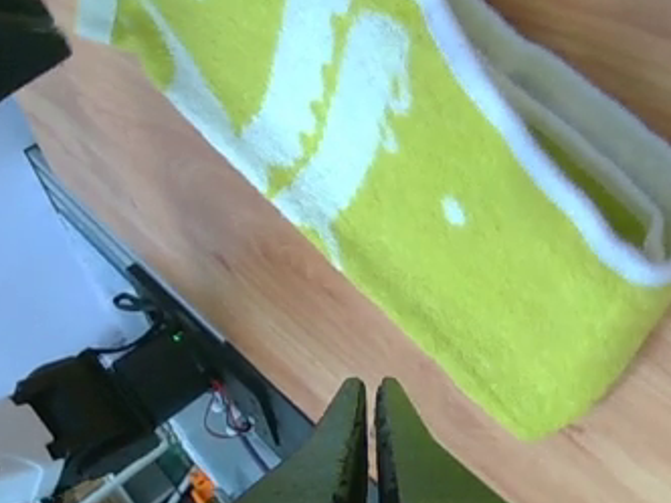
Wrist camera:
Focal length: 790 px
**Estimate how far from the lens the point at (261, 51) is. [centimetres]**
Approx. 24.5 cm

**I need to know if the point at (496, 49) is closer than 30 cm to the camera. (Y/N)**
Y

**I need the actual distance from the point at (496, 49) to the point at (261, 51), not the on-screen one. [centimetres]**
Approx. 9.3 cm

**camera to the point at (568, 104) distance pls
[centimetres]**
Approx. 17.0 cm

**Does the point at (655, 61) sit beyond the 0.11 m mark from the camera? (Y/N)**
Y

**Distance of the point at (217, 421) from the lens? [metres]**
Approx. 0.662 m

